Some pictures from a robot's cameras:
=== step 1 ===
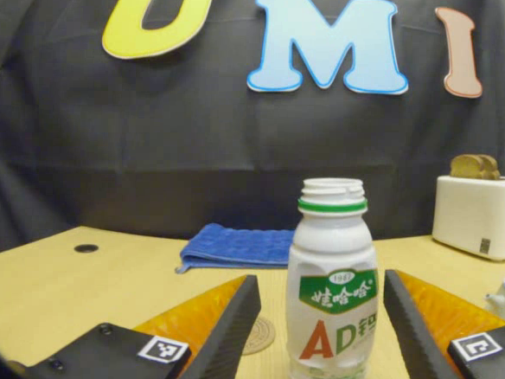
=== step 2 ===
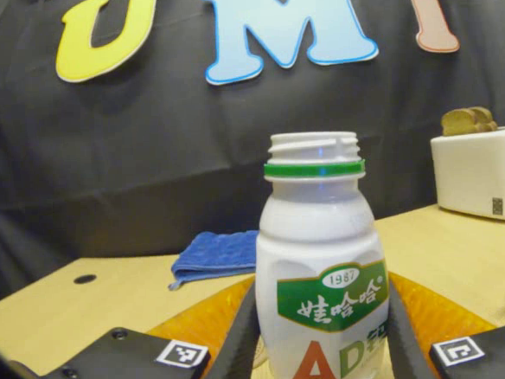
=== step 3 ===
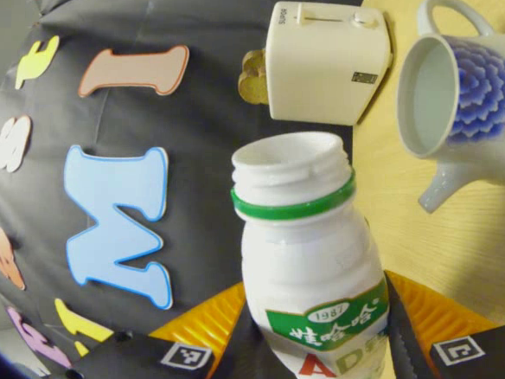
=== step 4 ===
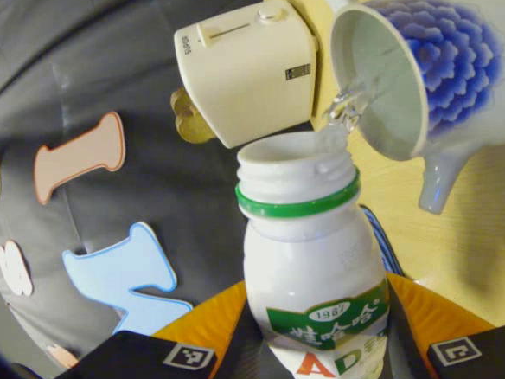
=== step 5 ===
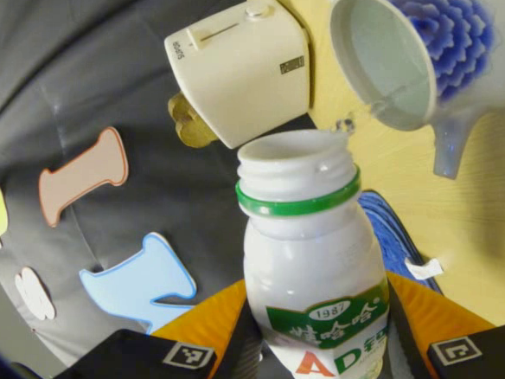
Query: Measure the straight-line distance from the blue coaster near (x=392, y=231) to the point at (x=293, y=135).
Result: ~340 mm.
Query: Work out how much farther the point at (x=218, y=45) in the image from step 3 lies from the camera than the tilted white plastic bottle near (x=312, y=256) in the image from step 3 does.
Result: ~465 mm.
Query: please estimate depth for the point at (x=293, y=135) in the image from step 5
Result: ~101 mm.
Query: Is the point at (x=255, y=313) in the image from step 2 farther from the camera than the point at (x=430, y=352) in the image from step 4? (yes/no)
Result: Yes.
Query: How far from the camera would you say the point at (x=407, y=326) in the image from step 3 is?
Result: ~81 mm.
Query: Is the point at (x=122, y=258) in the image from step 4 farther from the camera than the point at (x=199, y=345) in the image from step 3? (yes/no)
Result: Yes.
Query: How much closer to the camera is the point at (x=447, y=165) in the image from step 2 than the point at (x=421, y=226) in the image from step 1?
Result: 171 mm.
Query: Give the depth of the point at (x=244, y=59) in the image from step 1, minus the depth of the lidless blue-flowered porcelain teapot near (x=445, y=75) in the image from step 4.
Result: 517 mm.
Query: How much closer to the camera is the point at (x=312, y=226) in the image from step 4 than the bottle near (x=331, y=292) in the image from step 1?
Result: 51 mm.
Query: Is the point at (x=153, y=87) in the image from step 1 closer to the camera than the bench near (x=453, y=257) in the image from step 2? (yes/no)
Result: No.
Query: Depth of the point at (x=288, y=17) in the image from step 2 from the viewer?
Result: ~495 mm.
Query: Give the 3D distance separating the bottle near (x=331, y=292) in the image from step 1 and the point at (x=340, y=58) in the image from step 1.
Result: ~595 mm.
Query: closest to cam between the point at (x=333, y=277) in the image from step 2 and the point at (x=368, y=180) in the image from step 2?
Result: The point at (x=333, y=277) in the image from step 2.
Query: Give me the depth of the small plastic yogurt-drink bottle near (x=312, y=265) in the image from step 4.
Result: ~85 mm.
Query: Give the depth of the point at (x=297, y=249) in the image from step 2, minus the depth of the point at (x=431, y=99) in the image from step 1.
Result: -446 mm.
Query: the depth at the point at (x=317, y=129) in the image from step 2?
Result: ~539 mm.
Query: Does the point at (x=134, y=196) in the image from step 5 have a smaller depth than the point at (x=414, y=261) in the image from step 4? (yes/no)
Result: No.
